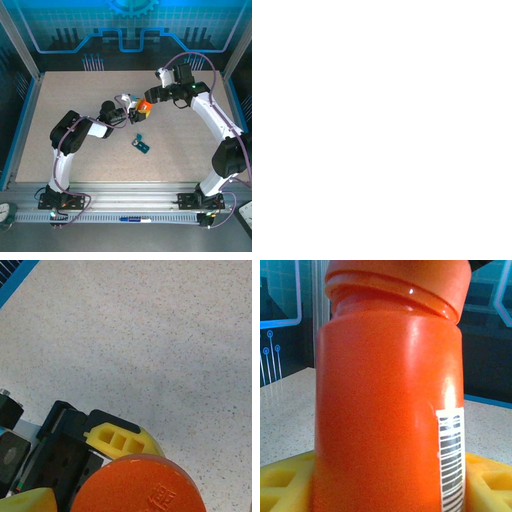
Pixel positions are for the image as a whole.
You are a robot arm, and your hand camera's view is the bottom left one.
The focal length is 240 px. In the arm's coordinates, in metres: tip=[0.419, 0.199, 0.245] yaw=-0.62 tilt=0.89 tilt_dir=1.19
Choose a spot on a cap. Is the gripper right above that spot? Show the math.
Cap: at (139, 506)
Spot straight below the gripper: (153, 499)
Error right in the picture ≈ -0.002 m
Error up in the picture ≈ -0.003 m
Picture right, in the arm's axes = (cos(yaw), sin(yaw)) = (cos(-0.62), sin(-0.62)) = (0.814, -0.581)
Picture up, in the arm's axes = (-sin(yaw), cos(yaw)) = (0.581, 0.814)
Move = error right × picture right + error up × picture up = -0.002 × (0.814, -0.581) + (-0.003) × (0.581, 0.814) = (-0.003, -0.001) m
New position = tip + move = (0.419, 0.199) + (-0.003, -0.001) = (0.416, 0.198) m
Length of the move = √((-0.003)² + (-0.001)²) = 0.003 m
Lined up (within 0.02 m)? 0.003 < 0.02, so yes
